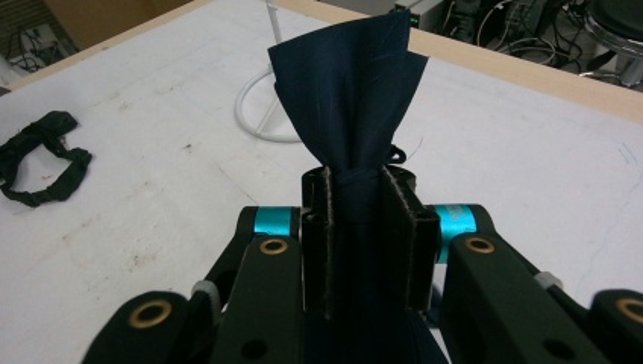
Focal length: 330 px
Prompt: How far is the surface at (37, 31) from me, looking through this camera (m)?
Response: 1.91 meters

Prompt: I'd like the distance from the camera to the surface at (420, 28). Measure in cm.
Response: 149 centimeters

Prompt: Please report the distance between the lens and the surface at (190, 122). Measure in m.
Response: 0.34 meters

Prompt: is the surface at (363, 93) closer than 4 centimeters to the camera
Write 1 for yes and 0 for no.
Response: 0

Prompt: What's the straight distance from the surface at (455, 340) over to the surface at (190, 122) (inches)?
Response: 13 inches

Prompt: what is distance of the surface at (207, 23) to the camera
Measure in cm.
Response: 49 centimeters

